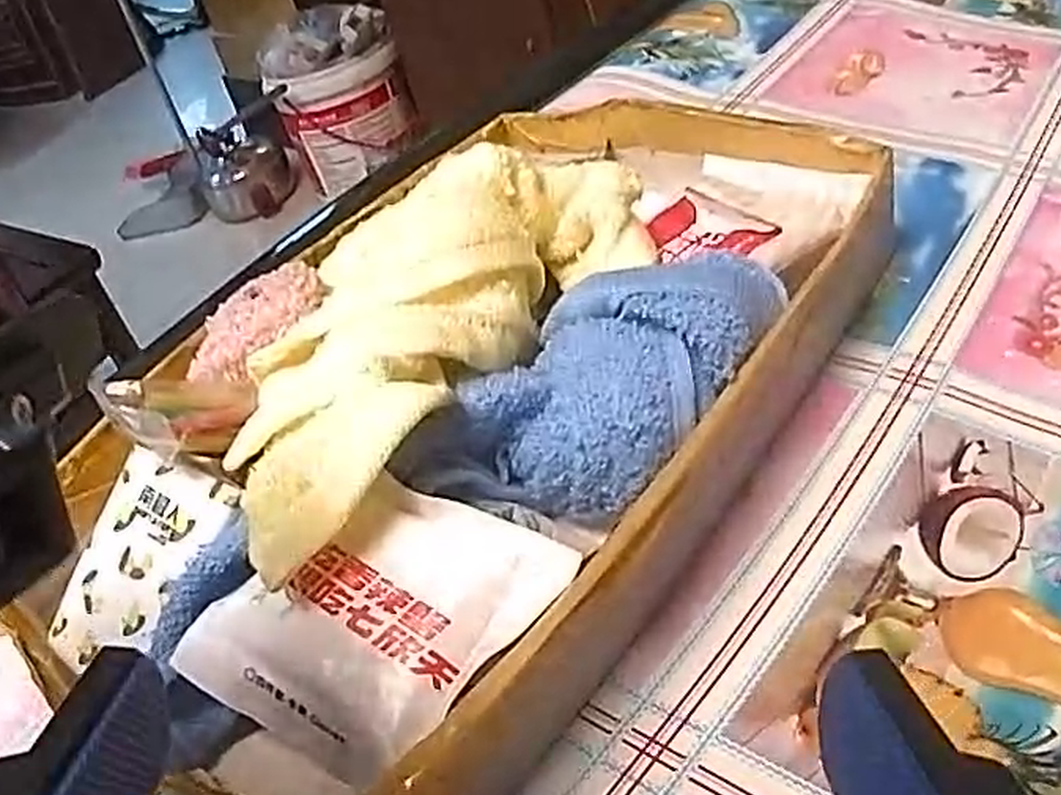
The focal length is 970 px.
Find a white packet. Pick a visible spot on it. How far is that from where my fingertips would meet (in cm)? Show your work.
Where the fingertips would meet: pixel (500, 666), depth ≈ 12.9 cm
White packet: pixel (359, 655), depth ≈ 20.6 cm
Ahead = object depth - fingertip depth = 20.6 - 12.9 = 7.7 cm
Right of the fingertips ≈ -3.0 cm
Down from the fingertips ≈ 2.0 cm
Straight-line distance = sqrt(ahead^2 + right^2 + down^2) = sqrt(7.7^2 + (-3.0)^2 + 2.0^2) = 8.5 cm
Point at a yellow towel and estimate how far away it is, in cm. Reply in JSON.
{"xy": [438, 279], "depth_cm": 27.3}
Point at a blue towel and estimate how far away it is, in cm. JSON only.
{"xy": [569, 435], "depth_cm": 23.9}
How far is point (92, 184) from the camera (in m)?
2.66
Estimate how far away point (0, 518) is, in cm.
11.3
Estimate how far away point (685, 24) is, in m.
0.50
